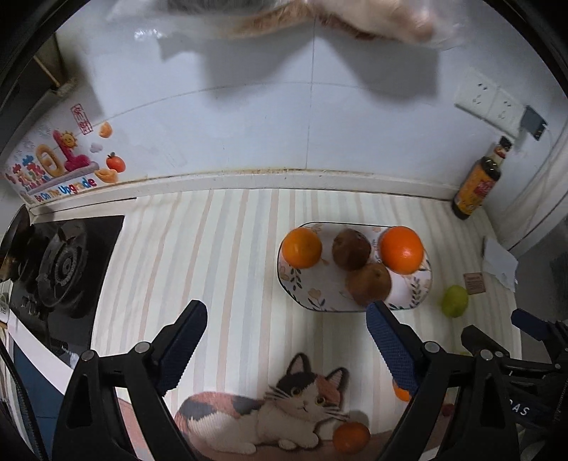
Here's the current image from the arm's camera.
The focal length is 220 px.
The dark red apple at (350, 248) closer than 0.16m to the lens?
no

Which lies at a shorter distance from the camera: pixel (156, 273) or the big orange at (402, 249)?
the big orange at (402, 249)

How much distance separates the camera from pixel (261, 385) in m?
approximately 0.271m

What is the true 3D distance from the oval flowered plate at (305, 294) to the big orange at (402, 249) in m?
approximately 0.167m

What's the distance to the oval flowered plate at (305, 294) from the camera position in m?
approximately 0.331m

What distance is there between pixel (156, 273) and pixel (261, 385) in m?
approximately 0.276m

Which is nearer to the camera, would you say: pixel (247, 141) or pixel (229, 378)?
pixel (229, 378)

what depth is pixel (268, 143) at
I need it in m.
approximately 0.371m

